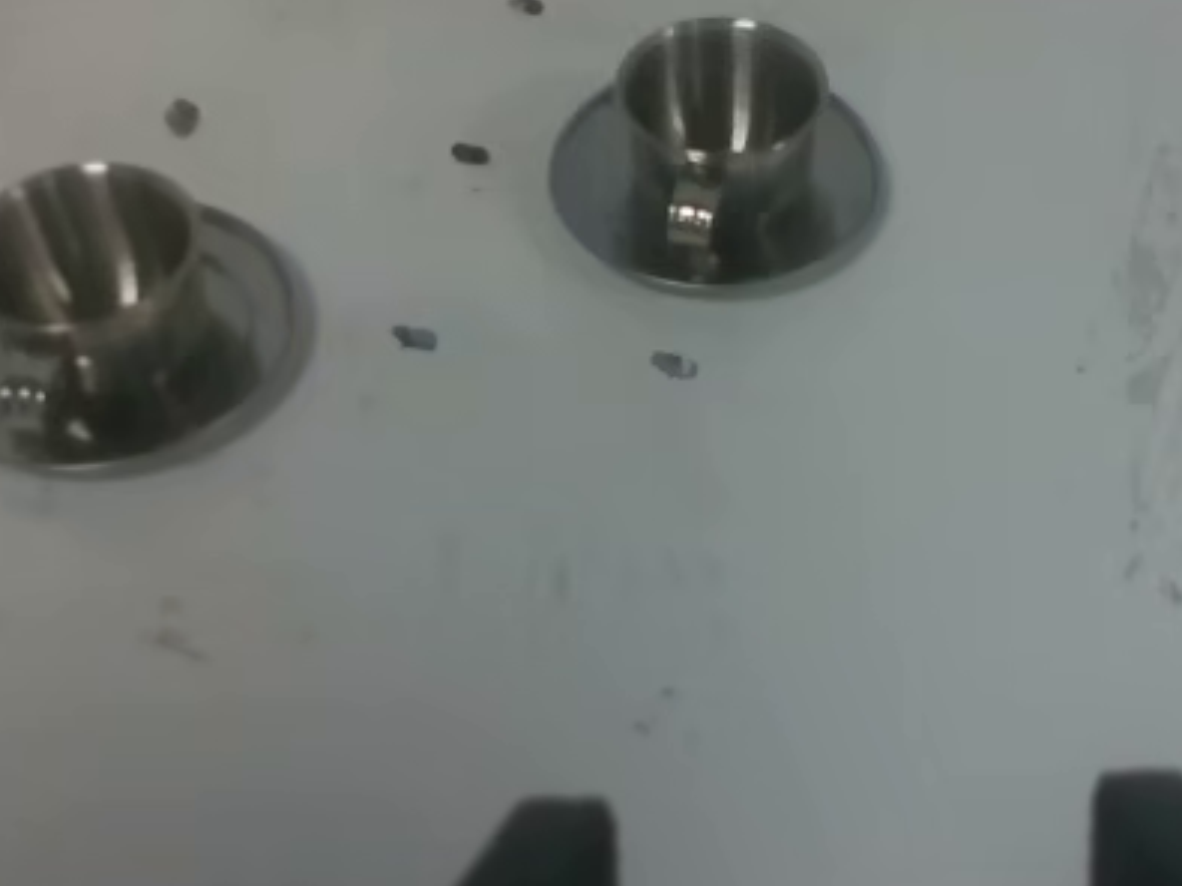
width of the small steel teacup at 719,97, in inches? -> 2.3 in
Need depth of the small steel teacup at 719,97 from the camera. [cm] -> 51.0 cm
